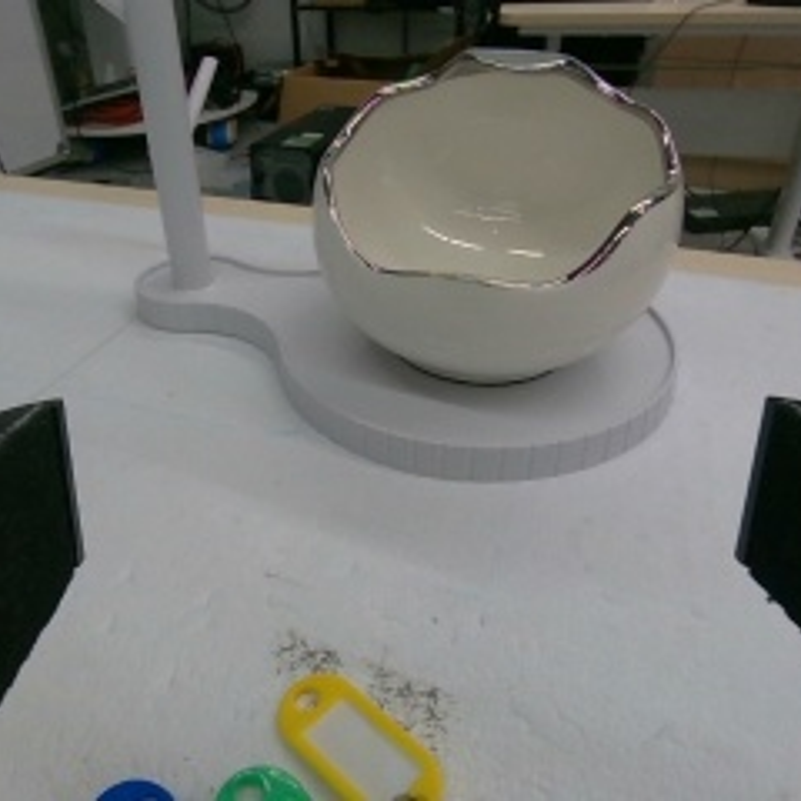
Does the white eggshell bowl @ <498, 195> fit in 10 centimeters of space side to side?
No

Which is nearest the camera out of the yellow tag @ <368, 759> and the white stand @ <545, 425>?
The yellow tag

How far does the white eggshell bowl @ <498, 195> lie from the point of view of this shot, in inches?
12.6 inches

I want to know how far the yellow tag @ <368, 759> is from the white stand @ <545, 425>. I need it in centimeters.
13.4 centimeters

